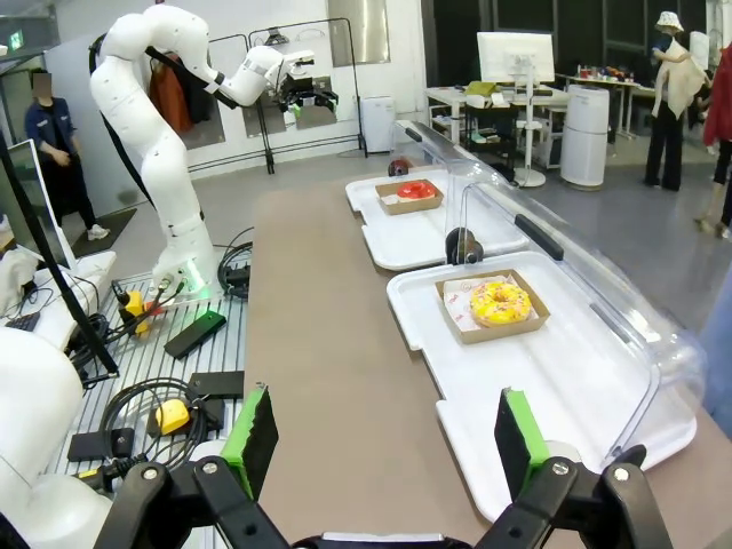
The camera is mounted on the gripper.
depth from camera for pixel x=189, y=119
Looks like 369.3 centimetres.

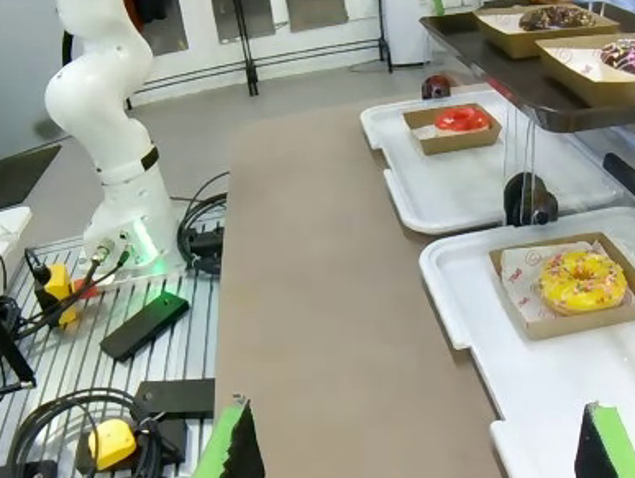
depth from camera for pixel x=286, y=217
Looks like 85.5 centimetres.

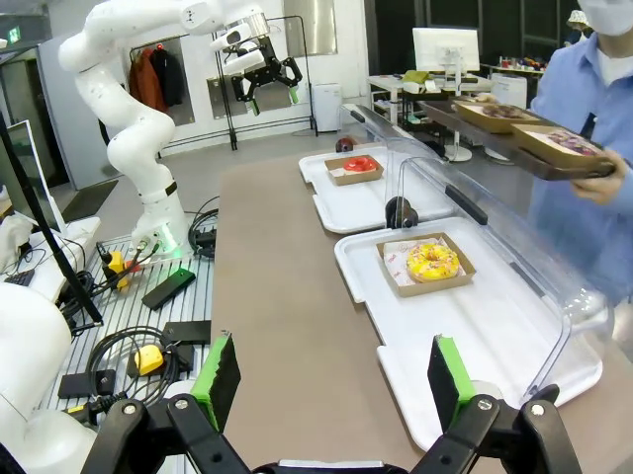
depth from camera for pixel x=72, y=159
Looks like 356.1 centimetres.

